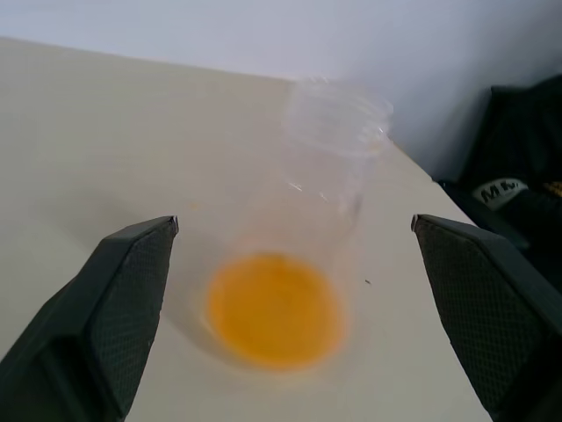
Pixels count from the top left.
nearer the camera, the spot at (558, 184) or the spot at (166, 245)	spot at (166, 245)
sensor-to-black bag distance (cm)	86
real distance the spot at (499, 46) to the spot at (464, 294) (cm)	98
